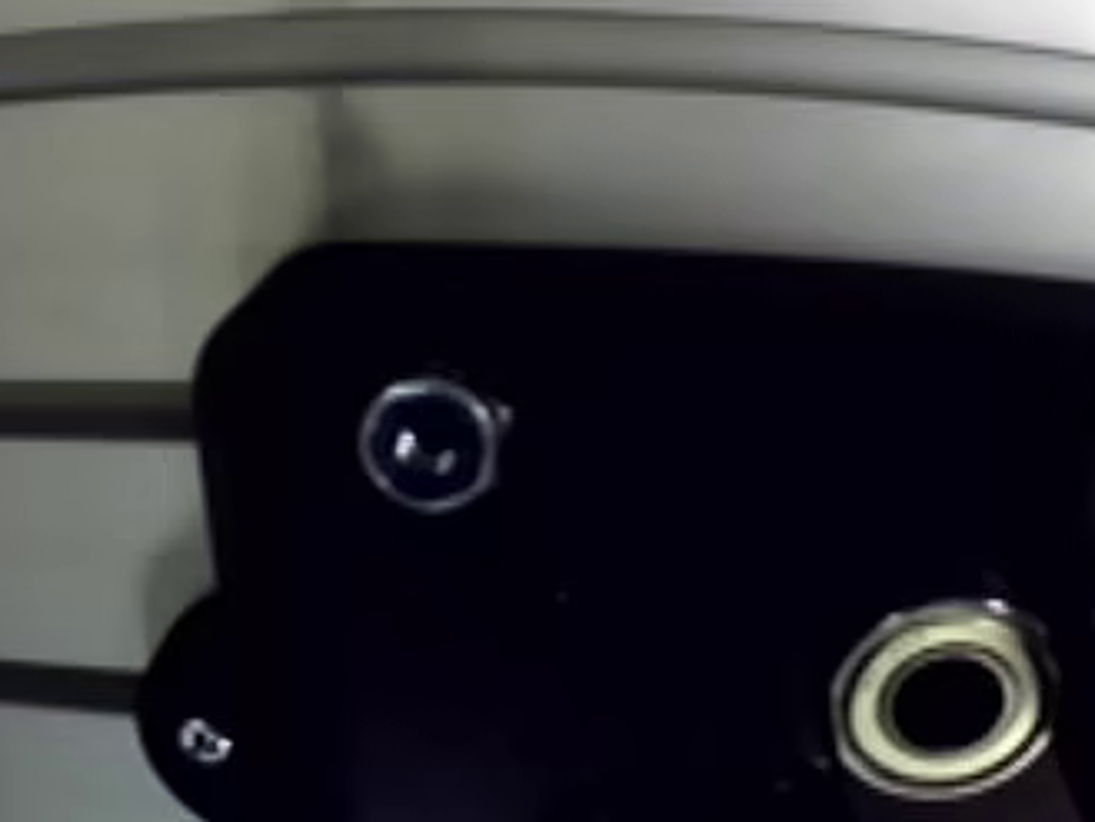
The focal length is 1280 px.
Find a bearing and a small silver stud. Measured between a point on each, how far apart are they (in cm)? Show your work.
Bearing: pixel (943, 697), depth ≈ 17.7 cm
Small silver stud: pixel (427, 444), depth ≈ 15.4 cm
Offset across the image ≈ 7.5 cm
Depth offset = 17.7 − 15.4 = 2.3 cm
Straight-line distance = √(offset across the image² + depth offset²) = √(7.5² + 2.3²) = 7.8 cm
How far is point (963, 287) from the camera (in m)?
0.157
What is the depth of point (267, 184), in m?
0.151
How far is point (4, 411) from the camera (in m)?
0.171
